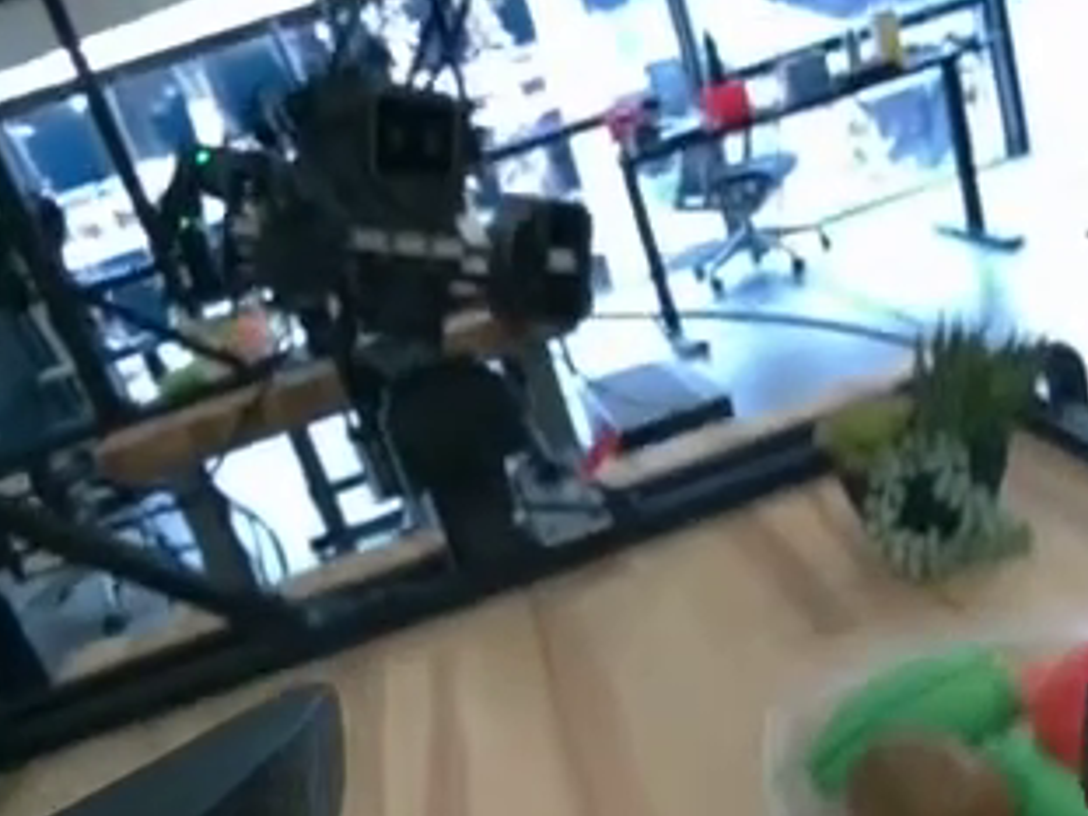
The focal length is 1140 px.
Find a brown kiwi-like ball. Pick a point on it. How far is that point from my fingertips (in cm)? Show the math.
Where the fingertips would meet: at (750, 738), depth ≈ 10.9 cm
Brown kiwi-like ball: at (928, 793), depth ≈ 39.3 cm
Ahead = object depth - fingertip depth = 39.3 - 10.9 = 28.4 cm
Right of the fingertips ≈ 8.9 cm
Down from the fingertips ≈ 6.8 cm
Straight-line distance = √(ahead² + right² + down²) = √(28.4² + 8.9² + 6.8²) = 30.5 cm
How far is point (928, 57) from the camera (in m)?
4.81
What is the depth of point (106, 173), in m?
4.67
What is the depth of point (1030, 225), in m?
4.81
